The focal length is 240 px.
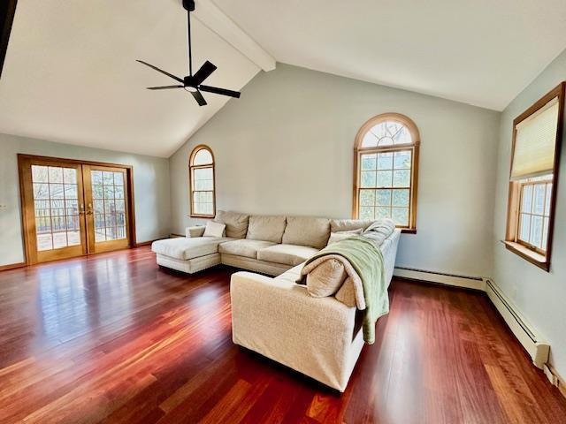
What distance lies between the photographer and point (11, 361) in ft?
6.15

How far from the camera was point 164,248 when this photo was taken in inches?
157

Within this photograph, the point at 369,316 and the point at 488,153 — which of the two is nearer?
the point at 369,316

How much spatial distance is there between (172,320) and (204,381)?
1.00 meters

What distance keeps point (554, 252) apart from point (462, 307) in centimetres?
129

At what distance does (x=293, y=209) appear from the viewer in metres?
4.52

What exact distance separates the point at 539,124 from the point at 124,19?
446 centimetres

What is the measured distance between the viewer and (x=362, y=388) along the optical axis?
5.37 ft

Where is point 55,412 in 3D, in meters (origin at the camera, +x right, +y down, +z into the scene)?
(-1.35, 1.20, 1.44)

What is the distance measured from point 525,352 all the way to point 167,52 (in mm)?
5255

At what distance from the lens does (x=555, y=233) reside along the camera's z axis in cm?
177

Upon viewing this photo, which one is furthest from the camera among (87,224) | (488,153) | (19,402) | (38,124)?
(87,224)

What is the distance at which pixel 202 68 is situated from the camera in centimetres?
254

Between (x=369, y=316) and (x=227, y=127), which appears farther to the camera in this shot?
(x=227, y=127)

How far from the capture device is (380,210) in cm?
382

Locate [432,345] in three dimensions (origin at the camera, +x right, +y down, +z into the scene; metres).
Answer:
(1.30, 1.16, 2.09)

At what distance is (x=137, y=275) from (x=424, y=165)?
15.3ft

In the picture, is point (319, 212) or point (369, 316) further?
point (319, 212)

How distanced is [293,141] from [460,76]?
256 centimetres

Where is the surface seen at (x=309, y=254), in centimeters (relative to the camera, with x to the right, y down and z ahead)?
(38, 61, 343)

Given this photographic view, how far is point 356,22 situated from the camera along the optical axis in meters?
2.13

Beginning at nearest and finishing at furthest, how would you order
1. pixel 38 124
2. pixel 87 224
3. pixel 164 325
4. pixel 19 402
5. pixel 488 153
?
1. pixel 19 402
2. pixel 164 325
3. pixel 488 153
4. pixel 38 124
5. pixel 87 224

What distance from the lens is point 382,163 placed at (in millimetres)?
3752
